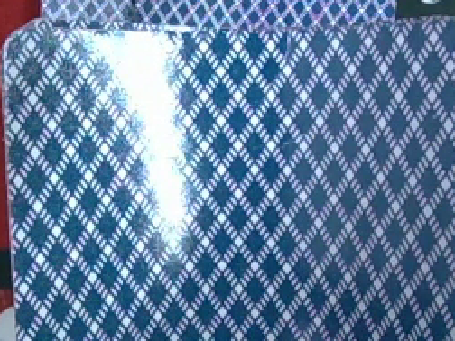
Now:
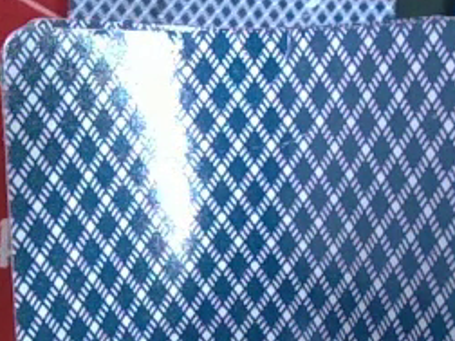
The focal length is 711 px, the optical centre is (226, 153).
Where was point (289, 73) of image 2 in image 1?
moved
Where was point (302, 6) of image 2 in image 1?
out of view
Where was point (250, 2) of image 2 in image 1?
out of view
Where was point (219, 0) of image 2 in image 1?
out of view
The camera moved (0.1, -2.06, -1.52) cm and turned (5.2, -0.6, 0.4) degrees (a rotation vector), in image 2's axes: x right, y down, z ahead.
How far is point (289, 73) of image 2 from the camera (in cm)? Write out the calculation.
In image 1: it moved, so can't triangulate
Estimated depth ≈ 7.0 cm
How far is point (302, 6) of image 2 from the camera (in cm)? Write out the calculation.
In image 1: out of view, so can't triangulate
Estimated depth ≈ 18.8 cm
